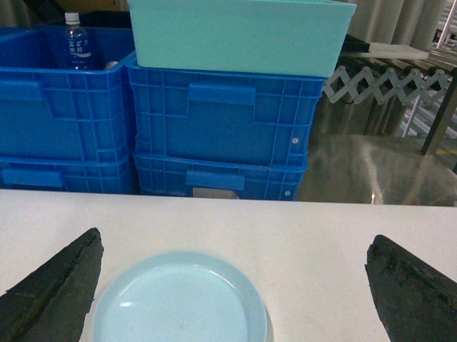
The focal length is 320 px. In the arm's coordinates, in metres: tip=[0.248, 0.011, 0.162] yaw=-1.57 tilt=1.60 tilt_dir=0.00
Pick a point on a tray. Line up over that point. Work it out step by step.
Tray: at (181, 310)
Spot straight below the gripper: below the picture
Gap right in the picture ≈ -0.029 m
Gap up in the picture ≈ 0.167 m
Picture right, in the arm's axes = (cos(yaw), sin(yaw)) = (cos(-1.57), sin(-1.57)) = (0.001, -1.000)
Picture up, in the arm's axes = (-sin(yaw), cos(yaw)) = (1.000, 0.001)
Move = gap right × picture right + gap up × picture up = -0.029 × (0.001, -1.000) + 0.167 × (1.000, 0.001) = (0.167, 0.029) m
New position = tip + move = (0.248, 0.011) + (0.167, 0.029) = (0.415, 0.040) m
Distance to move = √(0.167² + 0.029²) = 0.169 m
Already lined up (within 0.02 m)? 0.169 ≥ 0.02, so no
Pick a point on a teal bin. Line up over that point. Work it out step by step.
Teal bin: at (236, 33)
Spot straight below the gripper: below the picture
Gap right in the picture ≈ 0.031 m
Gap up in the picture ≈ 0.416 m
Picture right, in the arm's axes = (cos(yaw), sin(yaw)) = (cos(-1.57), sin(-1.57)) = (0.001, -1.000)
Picture up, in the arm's axes = (-sin(yaw), cos(yaw)) = (1.000, 0.001)
Move = gap right × picture right + gap up × picture up = 0.031 × (0.001, -1.000) + 0.416 × (1.000, 0.001) = (0.416, -0.031) m
New position = tip + move = (0.248, 0.011) + (0.416, -0.031) = (0.664, -0.020) m
Distance to move = √(0.416² + (-0.031)²) = 0.417 m
Already lined up (within 0.02 m)? 0.417 ≥ 0.02, so no
